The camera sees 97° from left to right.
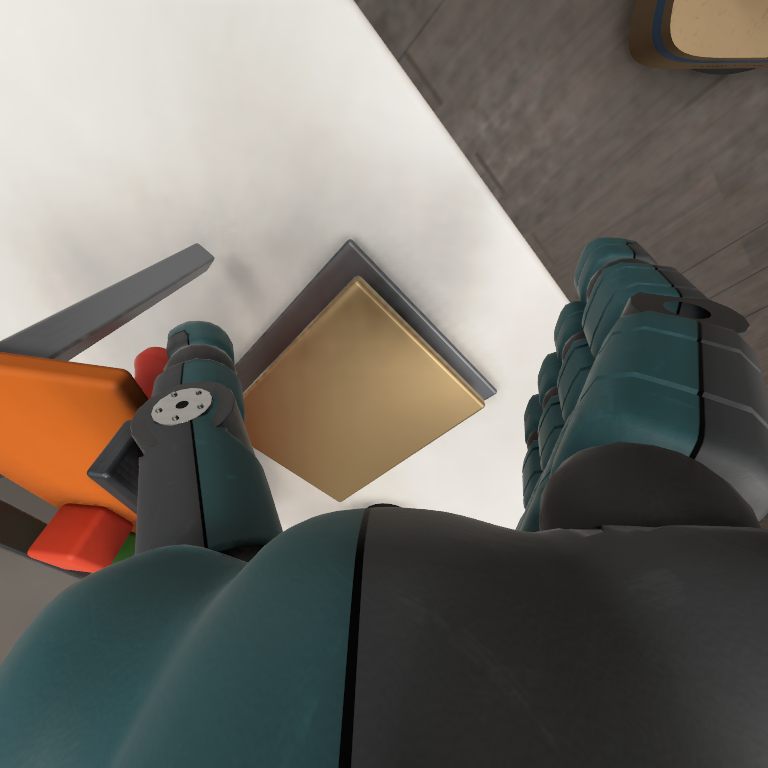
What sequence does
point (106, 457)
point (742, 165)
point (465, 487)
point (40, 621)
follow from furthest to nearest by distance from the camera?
point (742, 165)
point (465, 487)
point (106, 457)
point (40, 621)

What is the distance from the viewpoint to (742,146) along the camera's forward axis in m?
0.922

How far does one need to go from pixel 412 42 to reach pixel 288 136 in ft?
3.141

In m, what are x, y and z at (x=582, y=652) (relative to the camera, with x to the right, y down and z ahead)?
(0.015, 0.020, 0.026)

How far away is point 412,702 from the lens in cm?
2.2

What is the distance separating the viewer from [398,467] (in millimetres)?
429

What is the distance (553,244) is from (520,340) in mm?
1011

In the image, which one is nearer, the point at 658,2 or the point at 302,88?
the point at 302,88

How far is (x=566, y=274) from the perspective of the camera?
1.169 metres

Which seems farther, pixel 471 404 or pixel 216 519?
pixel 471 404

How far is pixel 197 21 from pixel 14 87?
5.68 inches

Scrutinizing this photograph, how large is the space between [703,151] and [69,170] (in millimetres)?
1395

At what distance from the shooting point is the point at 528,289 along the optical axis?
0.278 metres

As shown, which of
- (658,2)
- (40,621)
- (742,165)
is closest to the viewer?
(40,621)

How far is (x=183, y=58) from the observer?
21.3 centimetres

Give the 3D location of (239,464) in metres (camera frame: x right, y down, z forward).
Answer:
(-0.042, 0.023, 0.099)

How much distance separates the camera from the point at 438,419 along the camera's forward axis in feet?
1.022

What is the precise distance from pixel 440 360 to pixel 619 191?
1127 mm

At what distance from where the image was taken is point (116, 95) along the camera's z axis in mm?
228

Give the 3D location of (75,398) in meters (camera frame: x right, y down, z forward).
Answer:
(-0.117, 0.006, 0.129)

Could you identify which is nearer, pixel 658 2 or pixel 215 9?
pixel 215 9

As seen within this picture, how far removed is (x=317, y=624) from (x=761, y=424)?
0.228 ft

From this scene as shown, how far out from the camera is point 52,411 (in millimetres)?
139
